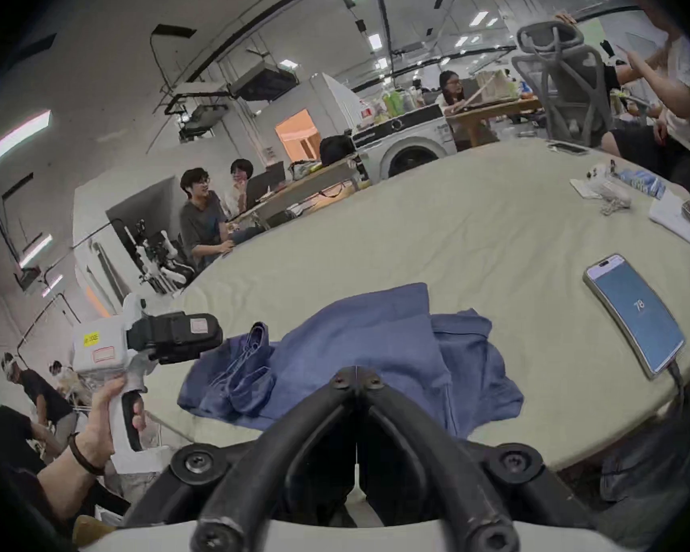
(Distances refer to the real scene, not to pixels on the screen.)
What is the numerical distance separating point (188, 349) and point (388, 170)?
1.39m

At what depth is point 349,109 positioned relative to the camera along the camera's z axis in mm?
5520

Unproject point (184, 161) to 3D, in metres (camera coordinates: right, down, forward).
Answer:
(-3.837, -2.639, 4.084)

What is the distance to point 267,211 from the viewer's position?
1540mm

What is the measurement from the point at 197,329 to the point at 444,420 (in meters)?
0.30

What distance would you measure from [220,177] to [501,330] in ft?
21.05

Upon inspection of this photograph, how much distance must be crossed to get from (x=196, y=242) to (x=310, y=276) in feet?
5.06

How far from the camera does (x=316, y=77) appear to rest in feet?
14.89

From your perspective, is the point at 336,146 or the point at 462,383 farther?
the point at 336,146

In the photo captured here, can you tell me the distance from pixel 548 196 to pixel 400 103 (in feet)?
3.74

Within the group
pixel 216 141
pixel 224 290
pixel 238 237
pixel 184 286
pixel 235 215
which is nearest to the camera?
pixel 224 290

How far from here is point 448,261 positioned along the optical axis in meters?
0.32

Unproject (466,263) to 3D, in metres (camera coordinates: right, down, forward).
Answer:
(0.173, -0.017, 0.297)

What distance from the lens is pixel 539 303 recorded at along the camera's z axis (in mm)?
187

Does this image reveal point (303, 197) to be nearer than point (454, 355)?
No

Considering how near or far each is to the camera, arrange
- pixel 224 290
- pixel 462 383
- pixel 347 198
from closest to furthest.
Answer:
pixel 462 383, pixel 224 290, pixel 347 198

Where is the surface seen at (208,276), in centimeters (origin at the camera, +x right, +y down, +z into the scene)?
(-73.0, 0.8, 108.2)

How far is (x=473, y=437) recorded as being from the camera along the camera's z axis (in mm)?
131

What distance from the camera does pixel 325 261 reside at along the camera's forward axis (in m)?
0.53

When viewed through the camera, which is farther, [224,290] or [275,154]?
[275,154]

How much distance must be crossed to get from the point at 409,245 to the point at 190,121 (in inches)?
250.93

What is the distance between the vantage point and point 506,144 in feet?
2.44

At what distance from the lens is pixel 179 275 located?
2.60 m
